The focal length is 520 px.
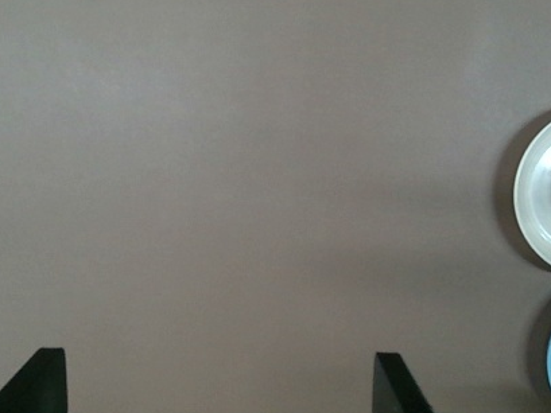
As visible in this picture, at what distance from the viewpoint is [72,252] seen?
610mm

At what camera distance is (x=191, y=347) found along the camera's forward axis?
2.056 ft

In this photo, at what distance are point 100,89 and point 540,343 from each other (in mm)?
595

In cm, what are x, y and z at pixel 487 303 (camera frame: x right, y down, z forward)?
(24.7, 11.3, 62.6)

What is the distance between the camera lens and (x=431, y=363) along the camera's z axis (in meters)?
0.635

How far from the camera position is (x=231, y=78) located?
58.7cm

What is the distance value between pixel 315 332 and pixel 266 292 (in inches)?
3.01

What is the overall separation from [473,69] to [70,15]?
461 millimetres

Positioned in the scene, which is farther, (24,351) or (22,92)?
(24,351)

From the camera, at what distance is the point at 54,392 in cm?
14.6

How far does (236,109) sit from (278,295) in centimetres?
22.2

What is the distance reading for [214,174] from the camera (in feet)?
1.971

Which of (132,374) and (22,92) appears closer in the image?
(22,92)

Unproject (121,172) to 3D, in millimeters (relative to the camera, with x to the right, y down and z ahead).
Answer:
(-179, -39, 599)

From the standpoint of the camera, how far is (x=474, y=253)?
0.618 m

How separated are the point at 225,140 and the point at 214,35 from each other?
0.119m

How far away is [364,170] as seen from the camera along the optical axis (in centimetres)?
60.3

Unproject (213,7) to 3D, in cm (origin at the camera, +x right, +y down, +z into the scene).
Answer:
(-7.0, -22.5, 57.6)

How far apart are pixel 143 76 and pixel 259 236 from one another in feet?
0.747

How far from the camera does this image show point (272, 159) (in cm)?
60.0
